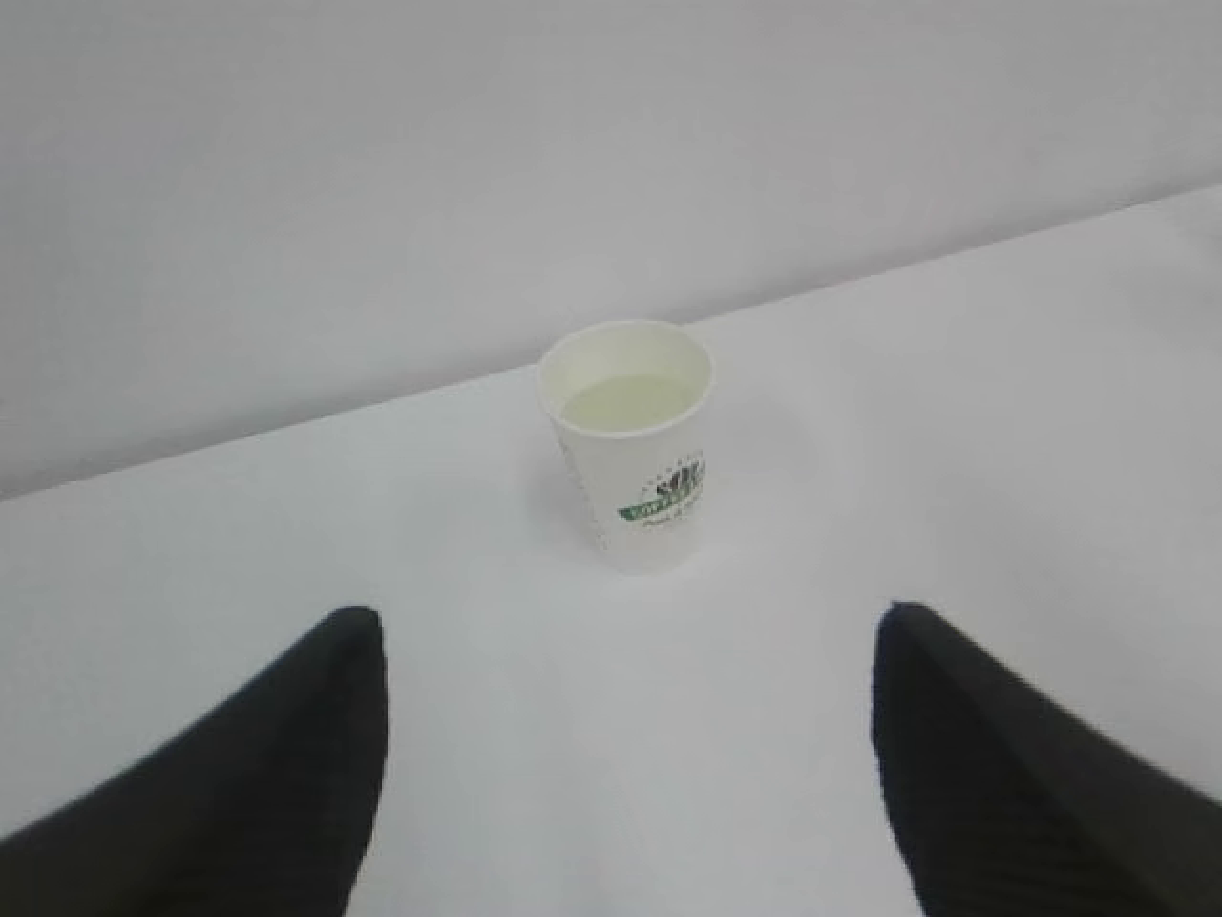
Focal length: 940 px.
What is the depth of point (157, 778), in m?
0.077
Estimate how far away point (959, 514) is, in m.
0.496
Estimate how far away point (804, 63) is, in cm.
57.7
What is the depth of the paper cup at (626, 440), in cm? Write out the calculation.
Actual span: about 12.8 cm
Edges: (626, 321), (626, 570)
Span in the image = 570 - 321 = 249 px
Distance from the camera = focal length * actual span / span in the image = 940 * 12.8 / 249 = 48.3 cm
